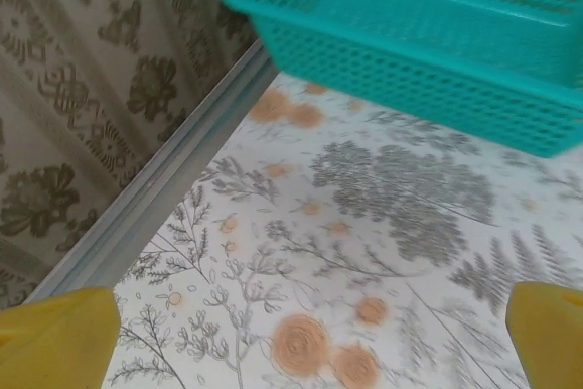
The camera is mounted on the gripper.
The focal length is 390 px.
The left-right offset of the metal rail at (171,189) with respect to the end effector is 5 inches to the left.
Looking through the camera, the metal rail at (171,189) is about 14 inches away.
